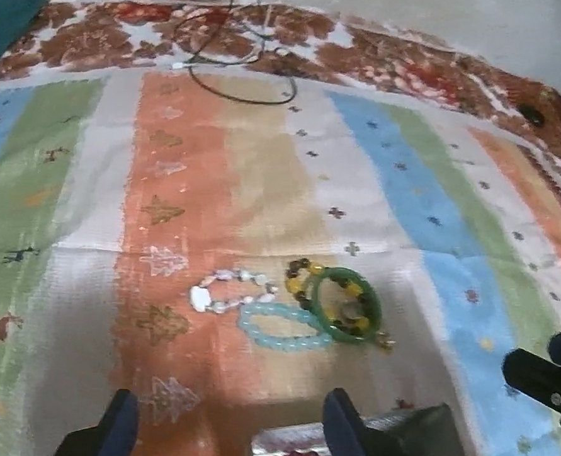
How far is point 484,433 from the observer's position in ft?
0.895

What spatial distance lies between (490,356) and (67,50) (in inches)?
32.84

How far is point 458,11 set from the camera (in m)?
0.906

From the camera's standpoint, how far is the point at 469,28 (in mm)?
944

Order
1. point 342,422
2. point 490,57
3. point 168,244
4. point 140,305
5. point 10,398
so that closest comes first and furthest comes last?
1. point 342,422
2. point 10,398
3. point 140,305
4. point 168,244
5. point 490,57

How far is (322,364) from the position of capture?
29.4 centimetres

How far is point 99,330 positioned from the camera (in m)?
0.262

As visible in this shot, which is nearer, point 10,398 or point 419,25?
point 10,398

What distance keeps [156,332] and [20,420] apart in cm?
12.4

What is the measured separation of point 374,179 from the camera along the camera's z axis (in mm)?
499

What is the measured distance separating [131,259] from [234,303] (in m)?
0.098

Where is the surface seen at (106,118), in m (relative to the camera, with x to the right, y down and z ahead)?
(-0.227, -0.157, 0.472)

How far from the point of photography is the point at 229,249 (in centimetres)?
35.7

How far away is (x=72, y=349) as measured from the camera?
24.4 cm

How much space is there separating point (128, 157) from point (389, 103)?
0.515 m

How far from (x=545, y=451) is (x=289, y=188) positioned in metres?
0.398

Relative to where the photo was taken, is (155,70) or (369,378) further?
(155,70)

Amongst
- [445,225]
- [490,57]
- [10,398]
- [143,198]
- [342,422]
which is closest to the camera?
[342,422]

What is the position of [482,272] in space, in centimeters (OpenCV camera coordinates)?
(24.7, 4.3, 42.4)

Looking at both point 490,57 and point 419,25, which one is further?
point 490,57

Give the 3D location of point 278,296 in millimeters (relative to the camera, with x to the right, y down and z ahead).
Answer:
(-1, 59, 332)

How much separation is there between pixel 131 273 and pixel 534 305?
0.472 metres

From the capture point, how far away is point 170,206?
37.8cm
